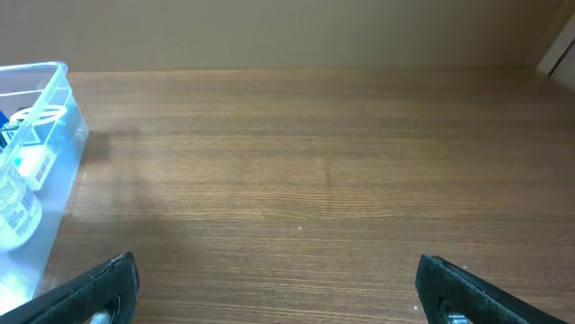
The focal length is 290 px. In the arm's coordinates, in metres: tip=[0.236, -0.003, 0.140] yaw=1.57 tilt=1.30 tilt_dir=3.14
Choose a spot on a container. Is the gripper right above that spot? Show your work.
Container: pixel (32, 111)
Going straight down, the gripper lands: below the picture
Error right in the picture: about -0.241 m
Error up in the picture: about 0.189 m
Picture right, in the arm's axes = (cos(yaw), sin(yaw)) = (cos(1.57), sin(1.57)) = (0.001, 1.000)
Picture up, in the arm's axes = (-sin(yaw), cos(yaw)) = (-1.000, 0.001)
Move = error right * picture right + error up * picture up = -0.241 * (0.001, 1.000) + 0.189 * (-1.000, 0.001) = (-0.189, -0.241) m
New position = tip + move = (0.236, -0.003) + (-0.189, -0.241) = (0.047, -0.244) m
Length of the move = sqrt((-0.189)^2 + (-0.241)^2) = 0.306 m
Lined up (within 0.02 m)? 0.306 >= 0.02, so no
